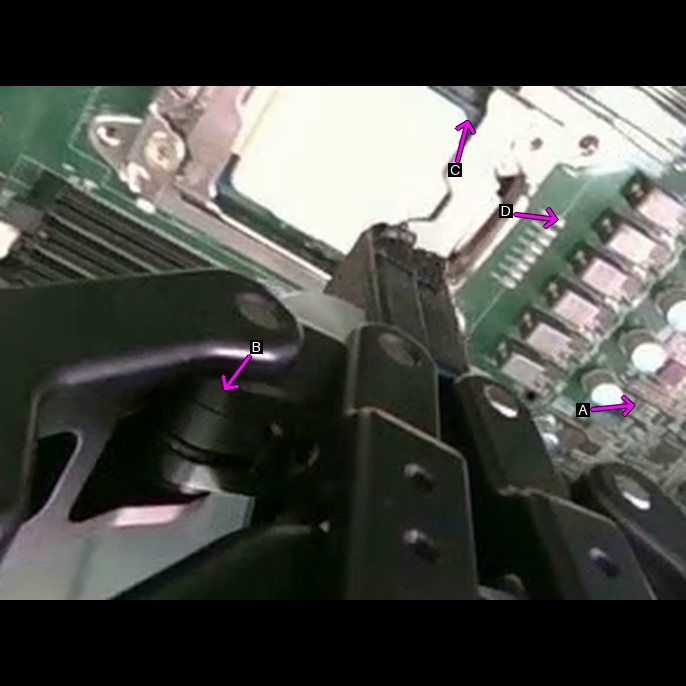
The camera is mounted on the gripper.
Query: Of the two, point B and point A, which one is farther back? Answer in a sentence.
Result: Of the pair point B and point A, the one farther out is point A.
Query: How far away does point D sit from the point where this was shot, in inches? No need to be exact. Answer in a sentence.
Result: The picture puts point D at a depth of 9 inches.
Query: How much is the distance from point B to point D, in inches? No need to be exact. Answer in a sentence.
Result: The 3D distance between point B and point D comes to 5 inches.
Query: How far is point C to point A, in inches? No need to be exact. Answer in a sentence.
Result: Point C and point A sit about 4 inches from each other.
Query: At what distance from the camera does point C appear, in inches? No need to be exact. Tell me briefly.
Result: The depth of point C is 8 inches.
